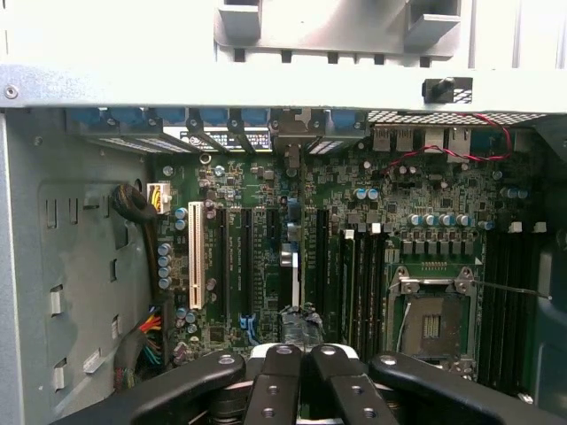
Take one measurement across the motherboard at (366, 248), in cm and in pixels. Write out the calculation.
Real span ~ 27.6 cm
Endpoints: (157, 238), (487, 255)
Span in pixels = sqrt((487 - 157)**2 + (255 - 238)**2) = 330 px
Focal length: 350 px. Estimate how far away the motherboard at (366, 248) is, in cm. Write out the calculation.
Distance = focal length * real span / span in pixels = 350 * 27.6 / 330 = 29.3 cm
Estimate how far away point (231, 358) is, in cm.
10.1
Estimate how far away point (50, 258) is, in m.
0.17
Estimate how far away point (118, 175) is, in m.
0.23
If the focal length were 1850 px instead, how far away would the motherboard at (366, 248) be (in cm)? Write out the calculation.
Distance = focal length * real span / span in pixels = 1850 * 27.6 / 330 = 154.7 cm
